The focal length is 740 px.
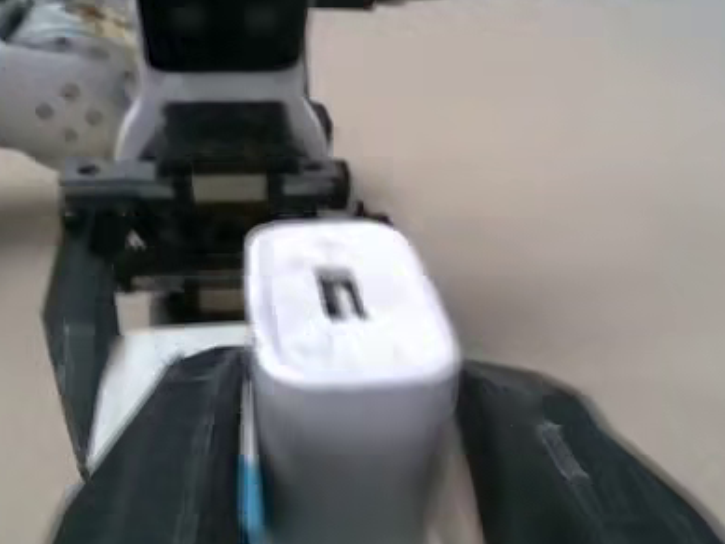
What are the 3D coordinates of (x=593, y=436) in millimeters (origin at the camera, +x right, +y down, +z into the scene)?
(23, 17, 75)

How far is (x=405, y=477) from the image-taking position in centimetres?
8.8

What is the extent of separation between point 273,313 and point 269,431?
0.046 ft

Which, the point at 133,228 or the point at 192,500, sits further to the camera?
the point at 133,228

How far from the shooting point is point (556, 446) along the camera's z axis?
0.07m

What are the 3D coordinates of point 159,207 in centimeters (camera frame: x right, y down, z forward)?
(-5.0, -1.6, 17.8)

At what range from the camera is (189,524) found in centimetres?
6.0

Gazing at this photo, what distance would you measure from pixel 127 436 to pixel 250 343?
0.068ft

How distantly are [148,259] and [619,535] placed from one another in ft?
0.49

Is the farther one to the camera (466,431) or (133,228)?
(133,228)

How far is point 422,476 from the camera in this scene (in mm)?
89

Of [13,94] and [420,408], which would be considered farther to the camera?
[13,94]

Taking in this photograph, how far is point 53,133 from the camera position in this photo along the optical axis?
0.849 ft

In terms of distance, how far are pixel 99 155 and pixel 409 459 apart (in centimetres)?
21.8

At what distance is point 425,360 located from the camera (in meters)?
0.08

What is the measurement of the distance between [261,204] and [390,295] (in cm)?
9.8

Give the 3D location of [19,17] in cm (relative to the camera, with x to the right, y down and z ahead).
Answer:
(-12.1, -9.0, 25.2)

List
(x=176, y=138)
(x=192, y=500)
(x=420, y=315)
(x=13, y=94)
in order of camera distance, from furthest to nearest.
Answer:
(x=13, y=94) → (x=176, y=138) → (x=420, y=315) → (x=192, y=500)

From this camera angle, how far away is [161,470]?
67mm

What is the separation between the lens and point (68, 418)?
0.14m

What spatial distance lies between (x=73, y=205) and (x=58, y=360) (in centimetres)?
4.5

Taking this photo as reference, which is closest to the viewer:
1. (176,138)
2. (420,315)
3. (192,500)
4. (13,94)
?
(192,500)

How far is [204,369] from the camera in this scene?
9.3cm
